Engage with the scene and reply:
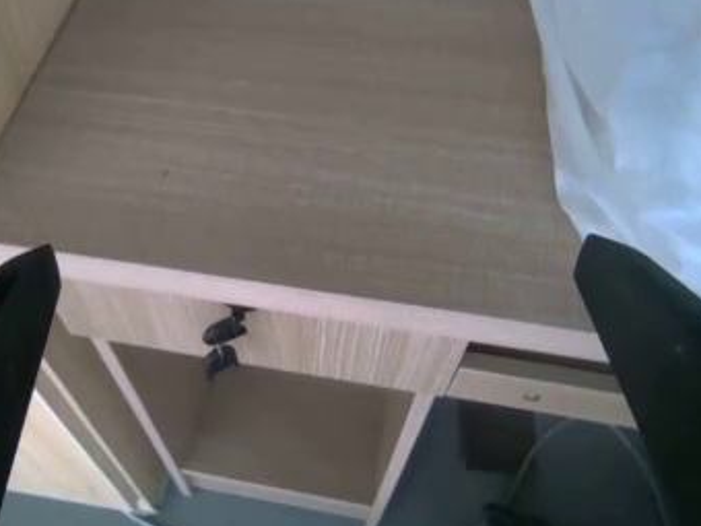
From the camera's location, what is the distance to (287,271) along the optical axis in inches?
14.61

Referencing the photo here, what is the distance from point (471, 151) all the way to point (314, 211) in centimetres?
10.9

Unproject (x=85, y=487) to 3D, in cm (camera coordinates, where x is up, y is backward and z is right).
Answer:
(-28.2, -80.0, -33.1)

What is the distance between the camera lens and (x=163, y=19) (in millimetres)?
471

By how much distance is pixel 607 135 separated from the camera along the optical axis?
0.356 m

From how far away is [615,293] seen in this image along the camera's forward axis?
4.79 inches

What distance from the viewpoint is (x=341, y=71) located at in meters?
0.460

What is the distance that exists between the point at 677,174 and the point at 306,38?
10.17 inches

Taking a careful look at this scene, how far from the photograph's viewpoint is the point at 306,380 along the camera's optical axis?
0.973m

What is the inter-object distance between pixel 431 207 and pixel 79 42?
267 mm

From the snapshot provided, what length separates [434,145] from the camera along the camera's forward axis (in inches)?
17.04

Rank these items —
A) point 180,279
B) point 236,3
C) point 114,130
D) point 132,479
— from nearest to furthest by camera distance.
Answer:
1. point 180,279
2. point 114,130
3. point 236,3
4. point 132,479

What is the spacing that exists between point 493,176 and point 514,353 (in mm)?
123

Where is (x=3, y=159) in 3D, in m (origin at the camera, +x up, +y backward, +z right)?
(0.064, -0.394, -0.214)

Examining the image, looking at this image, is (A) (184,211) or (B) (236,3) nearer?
(A) (184,211)

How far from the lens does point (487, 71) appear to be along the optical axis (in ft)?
1.568

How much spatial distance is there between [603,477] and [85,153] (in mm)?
926

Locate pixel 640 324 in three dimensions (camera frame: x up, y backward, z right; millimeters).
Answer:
(-10, -115, 45)

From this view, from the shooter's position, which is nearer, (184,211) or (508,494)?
(184,211)

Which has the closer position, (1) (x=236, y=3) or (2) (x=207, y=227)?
(2) (x=207, y=227)

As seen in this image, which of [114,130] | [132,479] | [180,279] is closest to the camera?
[180,279]

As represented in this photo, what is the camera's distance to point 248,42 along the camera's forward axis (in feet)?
1.526

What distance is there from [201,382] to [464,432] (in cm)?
42.3
